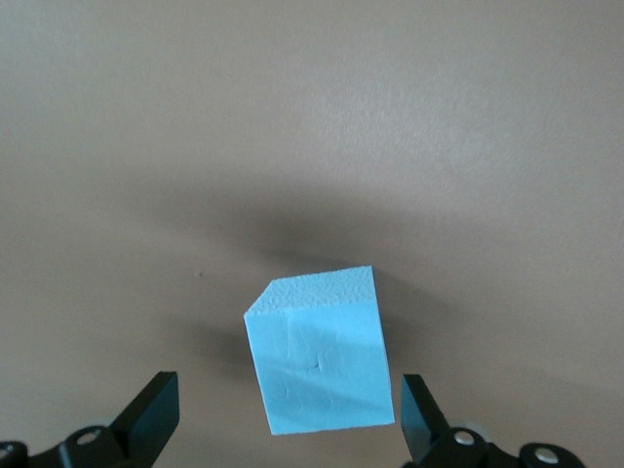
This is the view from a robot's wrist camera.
- The blue block @ (315,335) relative to the end effector axis, up/down, as seen from the wrist camera?
- 2.3 cm up
- Lateral shift needed to align the end effector with the blue block @ (315,335)?
- 1.0 cm to the right
